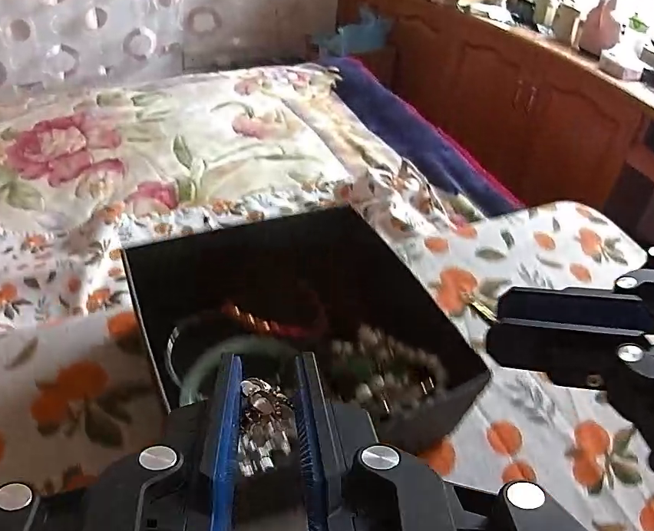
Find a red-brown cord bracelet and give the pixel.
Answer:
(270,315)

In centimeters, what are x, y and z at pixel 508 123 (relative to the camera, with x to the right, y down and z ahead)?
(62.0, -46.5, 145.8)

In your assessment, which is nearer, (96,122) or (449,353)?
(449,353)

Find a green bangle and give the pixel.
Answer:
(205, 365)

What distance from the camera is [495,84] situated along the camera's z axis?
145.4cm

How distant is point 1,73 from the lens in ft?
4.724

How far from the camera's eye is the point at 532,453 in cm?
22.0

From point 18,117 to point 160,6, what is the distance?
3.245 feet

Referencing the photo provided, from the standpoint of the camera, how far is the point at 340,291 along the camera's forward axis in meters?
0.270

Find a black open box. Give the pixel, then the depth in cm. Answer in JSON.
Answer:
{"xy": [431, 411], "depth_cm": 17.6}

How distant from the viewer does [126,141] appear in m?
0.910

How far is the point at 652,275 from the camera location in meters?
0.143

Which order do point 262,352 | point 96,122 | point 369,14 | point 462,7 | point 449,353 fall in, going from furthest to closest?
point 369,14, point 462,7, point 96,122, point 262,352, point 449,353

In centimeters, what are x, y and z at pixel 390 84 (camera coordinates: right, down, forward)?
(27.9, -75.4, 187.1)

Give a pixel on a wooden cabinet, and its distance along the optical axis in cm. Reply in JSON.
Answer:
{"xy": [523, 89], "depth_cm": 136.0}

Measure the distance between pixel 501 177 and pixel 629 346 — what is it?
1554 millimetres

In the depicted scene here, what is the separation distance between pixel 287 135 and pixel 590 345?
3.133 ft

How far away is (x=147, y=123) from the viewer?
97.5cm

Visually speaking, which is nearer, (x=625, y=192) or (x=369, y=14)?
(x=625, y=192)

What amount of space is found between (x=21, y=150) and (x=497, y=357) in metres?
1.042

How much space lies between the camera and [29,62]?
1.486 meters

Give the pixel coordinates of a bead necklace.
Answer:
(393,369)

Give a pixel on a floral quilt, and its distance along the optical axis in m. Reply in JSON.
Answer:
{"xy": [86, 150], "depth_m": 0.872}
